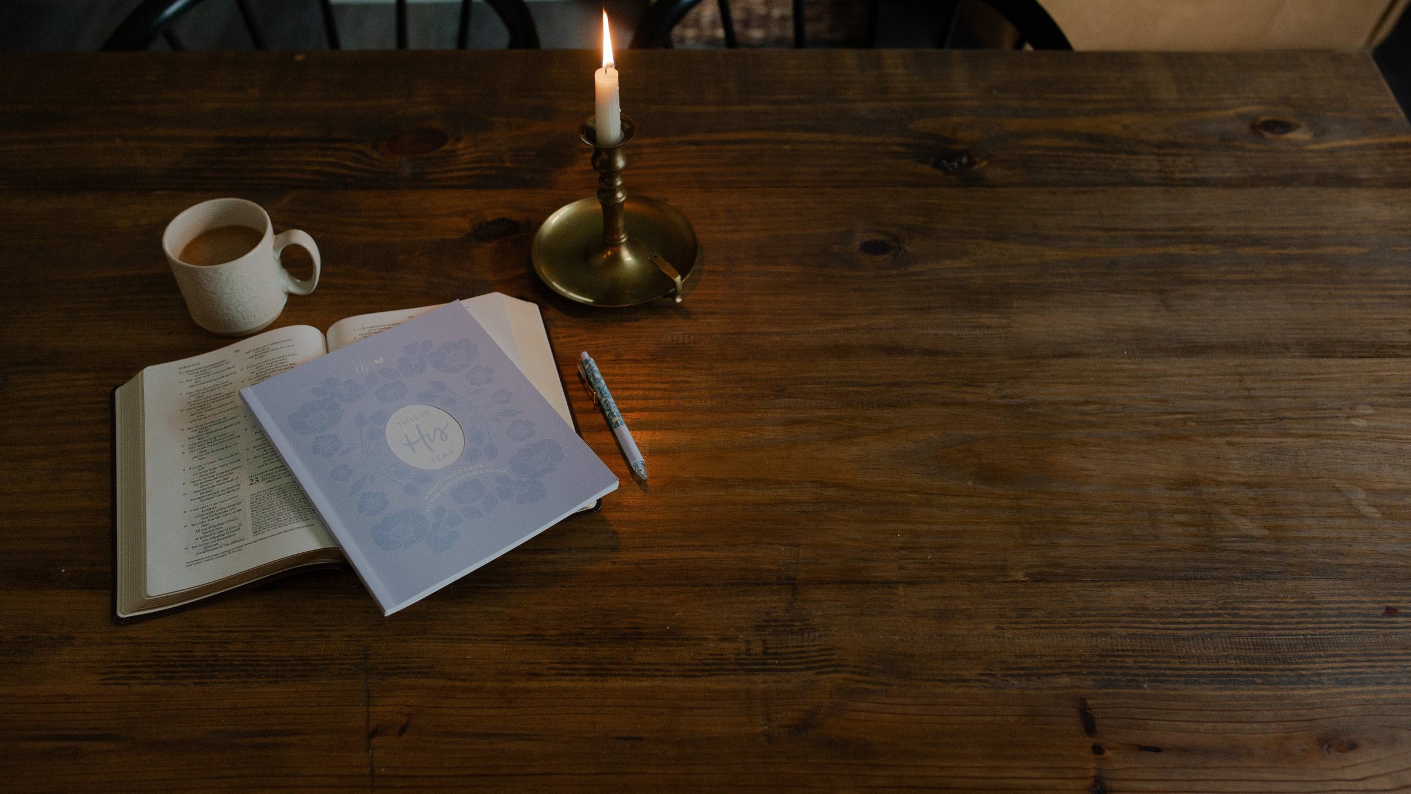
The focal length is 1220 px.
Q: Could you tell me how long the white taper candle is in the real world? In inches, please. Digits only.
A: 4.0
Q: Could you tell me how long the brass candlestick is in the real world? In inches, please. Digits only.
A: 6.9
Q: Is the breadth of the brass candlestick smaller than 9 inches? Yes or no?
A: yes
